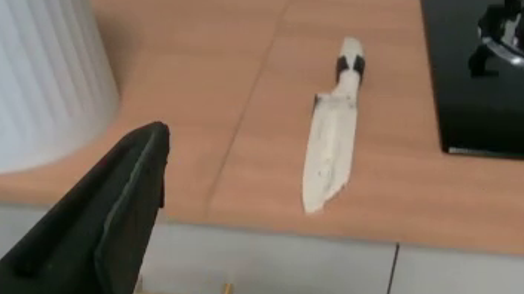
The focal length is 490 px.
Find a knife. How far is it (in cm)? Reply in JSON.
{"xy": [328, 159], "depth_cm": 41.6}
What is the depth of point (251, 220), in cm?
38.0
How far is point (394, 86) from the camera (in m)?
0.531
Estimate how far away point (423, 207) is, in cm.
39.5
